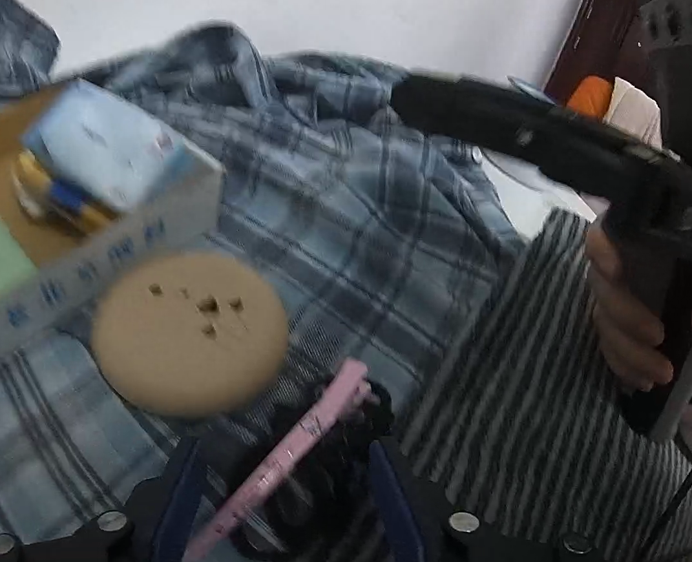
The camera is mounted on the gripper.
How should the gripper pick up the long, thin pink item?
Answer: Close the jaws gently across its narrow width, keeping clear of the dark tangled material beneath it.
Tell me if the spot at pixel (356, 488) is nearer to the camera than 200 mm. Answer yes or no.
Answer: Yes.
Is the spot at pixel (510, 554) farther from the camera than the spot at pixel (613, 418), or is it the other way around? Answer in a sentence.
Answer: It's the spot at pixel (613, 418).
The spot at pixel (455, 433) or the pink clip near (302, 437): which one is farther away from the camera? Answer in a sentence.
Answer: The farther one is the spot at pixel (455, 433).
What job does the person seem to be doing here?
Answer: They seem to be using hand-held grippers to pick up or sort small items on a cloth-covered surface, perhaps into the open box.
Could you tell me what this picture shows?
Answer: A gripper's two dark jaws reach toward a long pink item lying on dark tangled material on a plaid cloth, beside a round tan object with small holes and an open box of items, while a hand holds another black device at the right.
